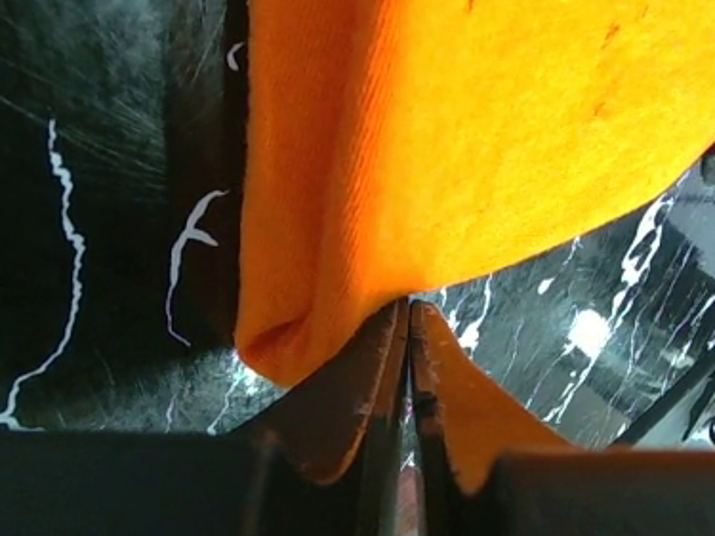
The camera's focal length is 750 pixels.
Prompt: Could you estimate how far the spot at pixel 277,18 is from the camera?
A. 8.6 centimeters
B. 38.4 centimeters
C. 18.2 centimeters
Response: A

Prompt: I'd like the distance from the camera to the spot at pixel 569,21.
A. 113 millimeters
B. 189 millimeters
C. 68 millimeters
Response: A

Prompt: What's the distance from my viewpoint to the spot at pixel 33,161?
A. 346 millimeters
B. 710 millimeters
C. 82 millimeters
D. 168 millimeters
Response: C

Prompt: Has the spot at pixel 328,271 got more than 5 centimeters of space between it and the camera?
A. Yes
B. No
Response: A

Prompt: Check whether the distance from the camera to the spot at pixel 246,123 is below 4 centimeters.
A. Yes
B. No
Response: B

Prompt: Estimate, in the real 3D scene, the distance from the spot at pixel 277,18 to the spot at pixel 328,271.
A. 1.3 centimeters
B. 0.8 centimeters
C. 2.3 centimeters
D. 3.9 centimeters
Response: D

